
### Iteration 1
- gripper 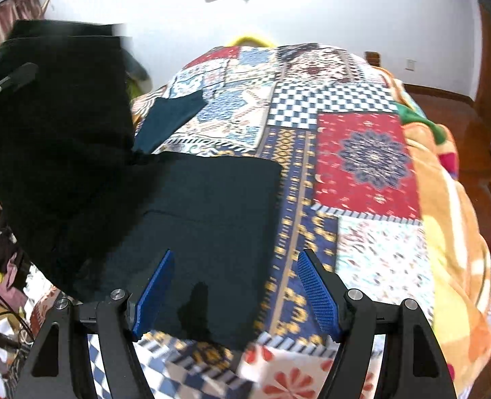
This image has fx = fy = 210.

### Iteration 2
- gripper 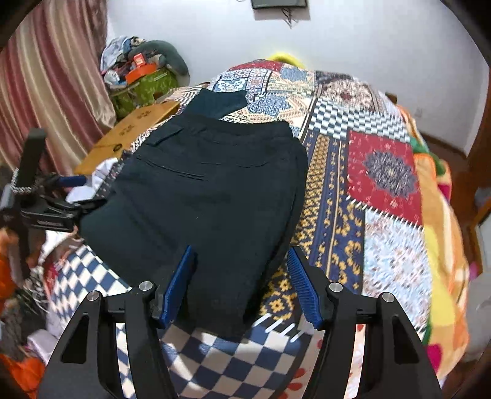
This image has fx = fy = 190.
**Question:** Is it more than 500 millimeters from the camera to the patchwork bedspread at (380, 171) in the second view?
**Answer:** No.

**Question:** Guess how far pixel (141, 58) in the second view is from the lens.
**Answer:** About 1047 millimeters from the camera.


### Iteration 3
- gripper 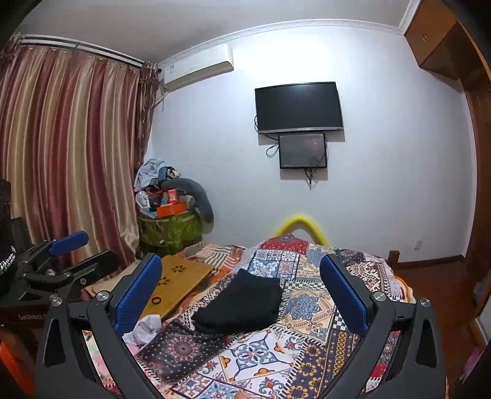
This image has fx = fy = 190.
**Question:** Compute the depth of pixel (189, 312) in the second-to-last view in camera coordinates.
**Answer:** 99 millimeters or so.

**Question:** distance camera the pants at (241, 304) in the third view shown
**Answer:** Looks like 540 millimeters.

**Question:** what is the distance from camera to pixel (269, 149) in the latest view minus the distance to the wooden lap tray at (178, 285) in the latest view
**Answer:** The gap is 848 millimeters.

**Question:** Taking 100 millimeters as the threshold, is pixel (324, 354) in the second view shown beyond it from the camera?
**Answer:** No.

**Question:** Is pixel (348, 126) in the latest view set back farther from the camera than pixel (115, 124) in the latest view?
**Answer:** No.

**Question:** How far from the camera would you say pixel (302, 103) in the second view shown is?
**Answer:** Somewhere near 383 millimeters.

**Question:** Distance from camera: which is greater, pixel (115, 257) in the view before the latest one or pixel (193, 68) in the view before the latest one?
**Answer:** Pixel (193, 68) in the view before the latest one is further away.

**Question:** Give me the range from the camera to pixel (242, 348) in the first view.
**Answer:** Estimated at 124 millimeters.

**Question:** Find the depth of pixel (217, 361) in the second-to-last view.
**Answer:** Pixel (217, 361) in the second-to-last view sits about 84 millimeters away.

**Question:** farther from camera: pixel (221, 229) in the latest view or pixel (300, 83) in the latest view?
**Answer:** I'd go with pixel (221, 229) in the latest view.

